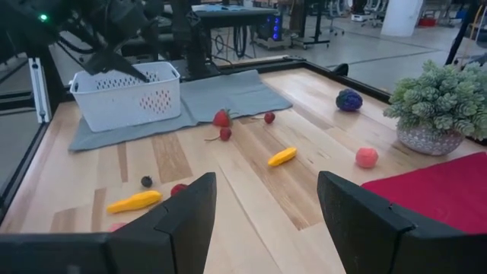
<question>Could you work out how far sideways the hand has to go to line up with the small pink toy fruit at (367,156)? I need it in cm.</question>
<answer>17.7 centimetres right</answer>
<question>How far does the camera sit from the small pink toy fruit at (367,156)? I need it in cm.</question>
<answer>about 37.4 centimetres</answer>
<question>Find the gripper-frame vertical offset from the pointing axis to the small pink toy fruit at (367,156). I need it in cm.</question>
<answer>10.1 centimetres down</answer>
